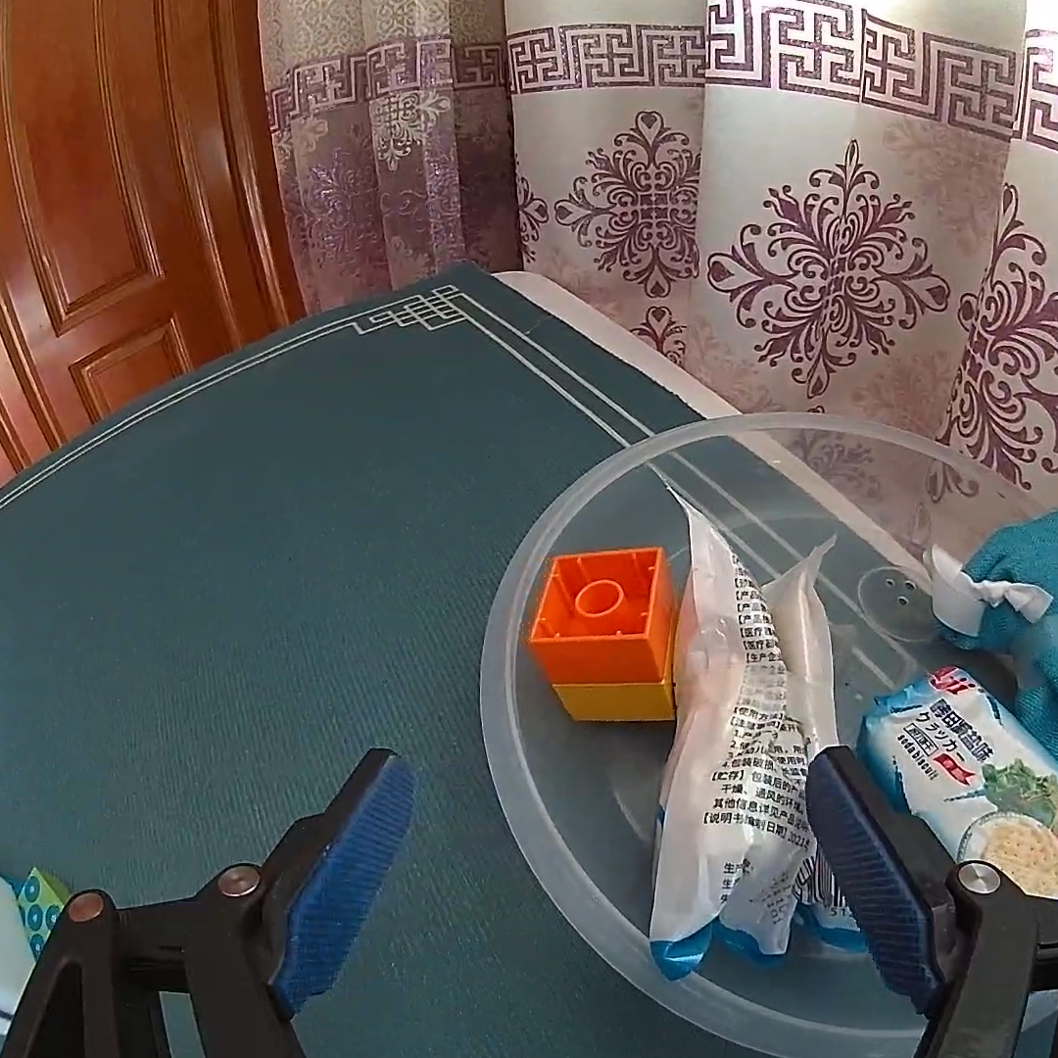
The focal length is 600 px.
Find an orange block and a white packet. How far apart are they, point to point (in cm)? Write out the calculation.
Orange block: at (605, 607), depth: about 16.1 cm
White packet: at (731, 851), depth: about 10.9 cm
Difference across the image: about 5.3 cm
Depth difference = 16.1 - 10.9 = 5.2 cm
Total distance = sqrt(difference across the image^2 + depth difference^2) = sqrt(5.3^2 + 5.2^2) = 7.4 cm
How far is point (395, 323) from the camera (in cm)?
36.9
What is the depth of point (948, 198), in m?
0.218
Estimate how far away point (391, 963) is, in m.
0.131
